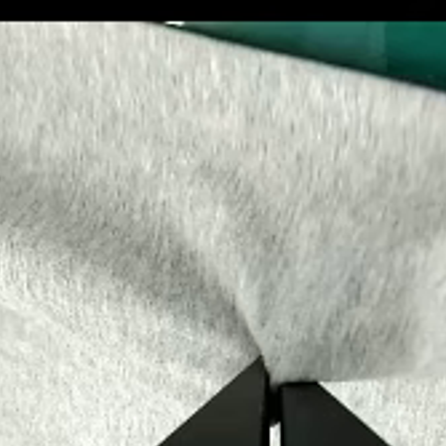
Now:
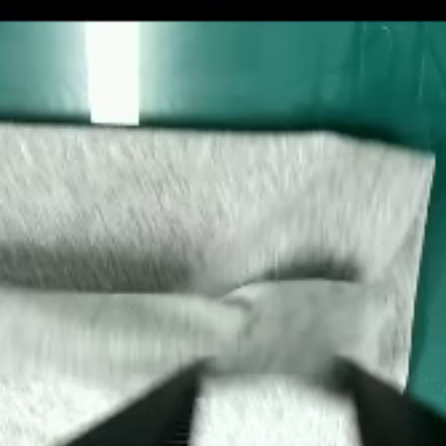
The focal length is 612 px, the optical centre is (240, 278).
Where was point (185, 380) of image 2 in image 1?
on the gripper
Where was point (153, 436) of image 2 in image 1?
on the gripper
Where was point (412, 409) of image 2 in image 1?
on the gripper
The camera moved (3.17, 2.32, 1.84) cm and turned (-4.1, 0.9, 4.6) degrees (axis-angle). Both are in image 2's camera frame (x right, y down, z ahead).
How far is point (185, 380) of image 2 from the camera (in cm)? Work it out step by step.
In image 1: it moves with the camera, so can't triangulate
Estimated depth ≈ 14.8 cm
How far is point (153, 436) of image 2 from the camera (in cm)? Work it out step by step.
In image 1: it moves with the camera, so can't triangulate
Estimated depth ≈ 11.8 cm
